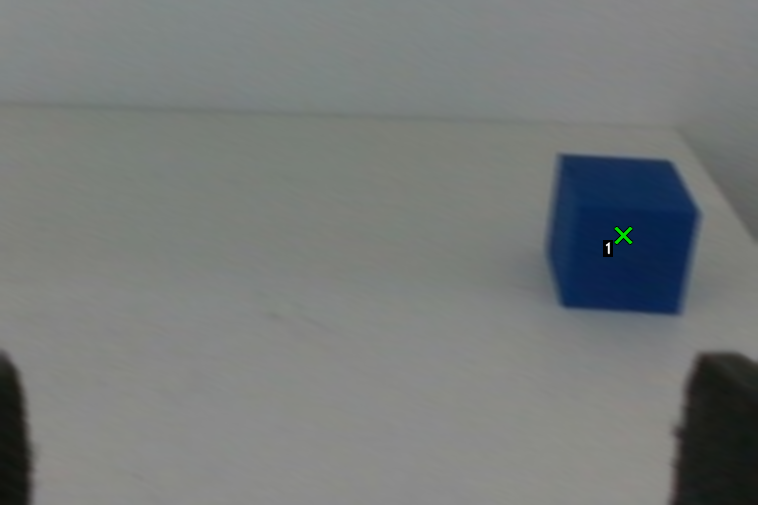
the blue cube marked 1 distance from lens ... 18.4 inches
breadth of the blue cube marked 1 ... 2.4 inches
